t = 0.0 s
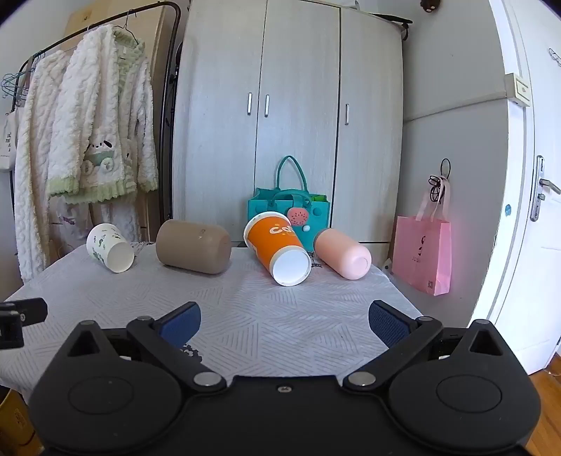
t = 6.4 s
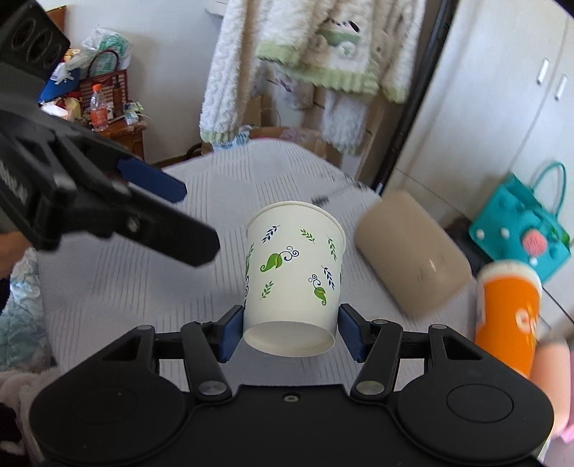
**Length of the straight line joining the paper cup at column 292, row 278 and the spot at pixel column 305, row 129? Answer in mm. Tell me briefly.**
About 1001 millimeters.

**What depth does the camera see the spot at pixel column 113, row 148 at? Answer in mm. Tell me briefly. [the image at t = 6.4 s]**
137 millimeters.

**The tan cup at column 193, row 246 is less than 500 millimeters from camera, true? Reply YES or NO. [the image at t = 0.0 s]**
YES

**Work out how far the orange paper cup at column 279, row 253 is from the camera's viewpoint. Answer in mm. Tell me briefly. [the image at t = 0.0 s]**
About 355 millimeters from the camera.

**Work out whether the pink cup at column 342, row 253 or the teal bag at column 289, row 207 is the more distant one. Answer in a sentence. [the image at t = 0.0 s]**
That would be the teal bag.

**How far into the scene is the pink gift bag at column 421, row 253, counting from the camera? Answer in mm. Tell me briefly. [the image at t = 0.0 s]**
About 890 millimeters from the camera.

